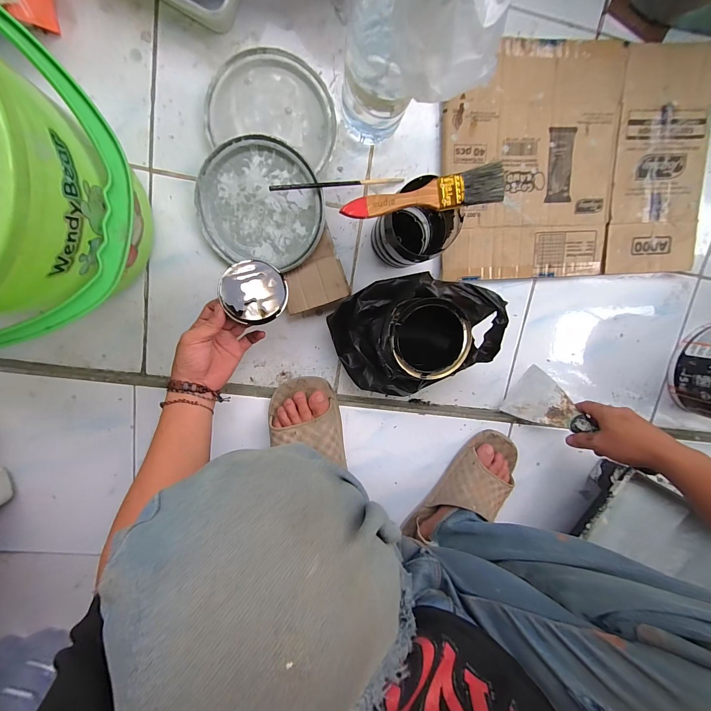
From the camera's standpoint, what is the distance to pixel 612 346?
0.568m

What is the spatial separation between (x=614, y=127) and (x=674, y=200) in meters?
0.158

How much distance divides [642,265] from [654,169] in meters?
0.147

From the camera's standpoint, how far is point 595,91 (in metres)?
0.475

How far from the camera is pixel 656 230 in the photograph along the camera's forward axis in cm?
51.5

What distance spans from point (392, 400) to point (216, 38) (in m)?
0.575

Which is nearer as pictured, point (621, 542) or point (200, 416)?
point (200, 416)

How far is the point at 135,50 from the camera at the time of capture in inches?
16.58

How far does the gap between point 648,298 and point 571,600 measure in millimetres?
519

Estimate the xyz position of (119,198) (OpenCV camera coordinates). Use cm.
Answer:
(-24.6, -16.4, 32.8)

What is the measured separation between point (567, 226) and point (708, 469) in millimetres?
369

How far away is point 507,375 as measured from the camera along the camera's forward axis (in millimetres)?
555

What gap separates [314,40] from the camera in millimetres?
435

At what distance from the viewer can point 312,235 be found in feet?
1.510

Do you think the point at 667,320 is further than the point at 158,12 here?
Yes

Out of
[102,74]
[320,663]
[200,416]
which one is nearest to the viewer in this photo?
[320,663]

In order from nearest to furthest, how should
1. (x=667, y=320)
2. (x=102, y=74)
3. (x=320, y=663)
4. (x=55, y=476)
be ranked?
(x=320, y=663) < (x=102, y=74) < (x=55, y=476) < (x=667, y=320)

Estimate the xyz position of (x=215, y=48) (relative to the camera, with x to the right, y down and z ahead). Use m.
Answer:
(-0.191, -0.418, 0.428)

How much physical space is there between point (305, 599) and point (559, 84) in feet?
2.221

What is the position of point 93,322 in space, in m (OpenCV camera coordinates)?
(-0.394, -0.049, 0.474)

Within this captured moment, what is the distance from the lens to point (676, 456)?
0.359 m

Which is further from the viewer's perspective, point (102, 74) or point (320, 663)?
point (102, 74)

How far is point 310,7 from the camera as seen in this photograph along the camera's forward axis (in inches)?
16.73
